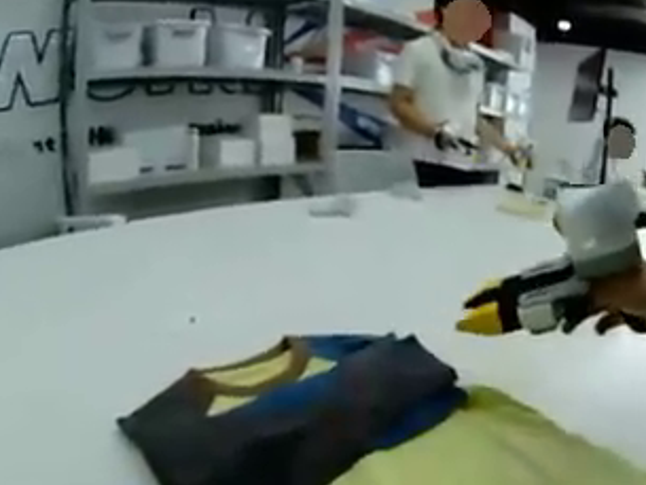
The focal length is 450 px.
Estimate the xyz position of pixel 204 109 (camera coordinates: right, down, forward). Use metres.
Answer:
(-0.775, -0.912, 2.851)

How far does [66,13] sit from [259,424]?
2732mm

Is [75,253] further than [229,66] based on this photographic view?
No

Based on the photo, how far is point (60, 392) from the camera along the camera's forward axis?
379 mm

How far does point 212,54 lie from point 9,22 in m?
1.24

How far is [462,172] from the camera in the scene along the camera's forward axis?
6.528 ft

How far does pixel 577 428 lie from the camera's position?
1.207 ft

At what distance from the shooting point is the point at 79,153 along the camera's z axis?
1881 mm

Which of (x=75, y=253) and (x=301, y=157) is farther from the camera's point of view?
(x=301, y=157)

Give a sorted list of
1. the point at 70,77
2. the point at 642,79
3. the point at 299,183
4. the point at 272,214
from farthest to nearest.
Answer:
the point at 642,79
the point at 299,183
the point at 70,77
the point at 272,214

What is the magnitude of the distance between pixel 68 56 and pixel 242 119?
1181mm

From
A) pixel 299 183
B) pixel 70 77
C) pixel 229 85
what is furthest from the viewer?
pixel 299 183

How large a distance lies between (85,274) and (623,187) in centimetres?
76.6

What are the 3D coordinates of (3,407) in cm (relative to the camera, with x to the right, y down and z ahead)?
(-31.9, 15.1, 34.1)

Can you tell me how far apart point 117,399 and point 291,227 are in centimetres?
68.7

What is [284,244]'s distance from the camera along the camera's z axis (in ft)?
2.95

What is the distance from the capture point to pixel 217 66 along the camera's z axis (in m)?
2.23

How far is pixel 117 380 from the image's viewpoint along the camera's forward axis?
1.348 ft

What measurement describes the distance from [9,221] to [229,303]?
43.18 inches

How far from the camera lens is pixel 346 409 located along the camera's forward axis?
14.11 inches

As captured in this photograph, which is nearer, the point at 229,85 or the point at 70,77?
the point at 70,77

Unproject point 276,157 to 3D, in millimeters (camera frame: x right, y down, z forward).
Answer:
(-277, -518, 2688)

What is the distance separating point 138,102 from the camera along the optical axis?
2.54 meters
